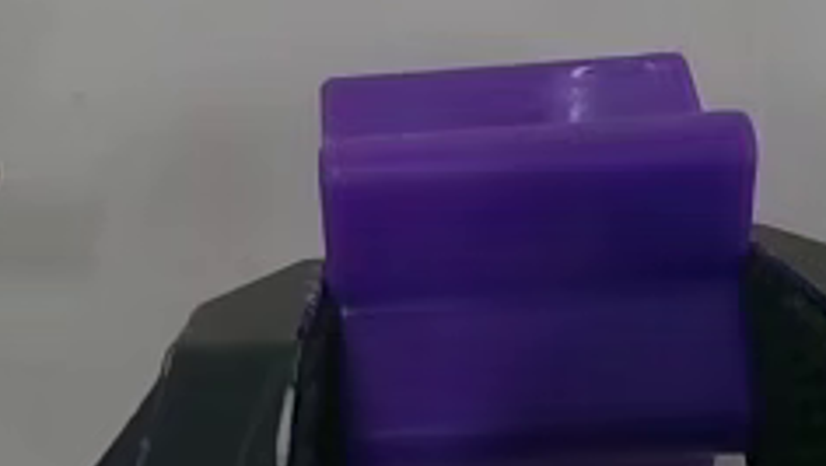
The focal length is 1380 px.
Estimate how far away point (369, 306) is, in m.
0.09
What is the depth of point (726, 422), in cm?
8.7
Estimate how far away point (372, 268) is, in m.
0.09
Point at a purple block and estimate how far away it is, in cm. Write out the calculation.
Pixel: (537, 225)
Opposite edges: (331, 287), (739, 263)
Apparent size = sqrt((739 - 331)^2 + (287 - 263)^2) = 409 px
Physical size ≈ 2.7 cm
Distance = focal length * physical size / apparent size = 1380 * 2.7 / 409 = 9.1 cm
